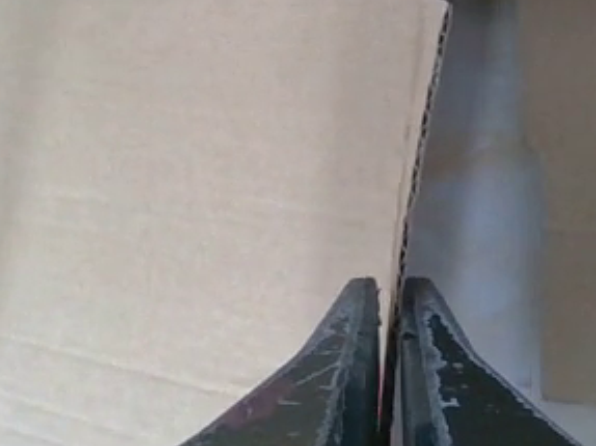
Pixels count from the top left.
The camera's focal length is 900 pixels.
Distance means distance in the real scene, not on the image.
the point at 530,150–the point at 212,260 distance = 7.5cm
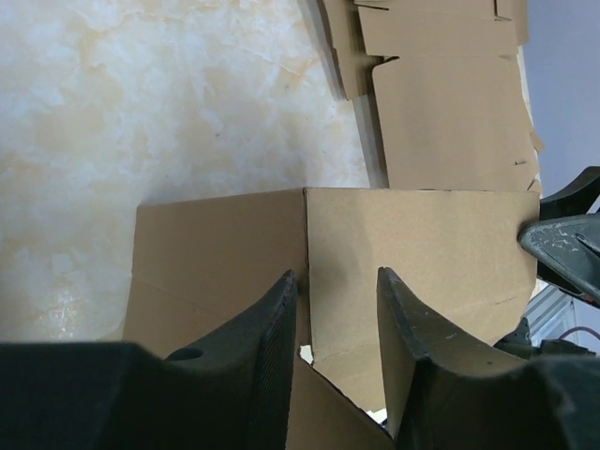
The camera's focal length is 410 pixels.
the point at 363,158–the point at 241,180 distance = 16.9cm
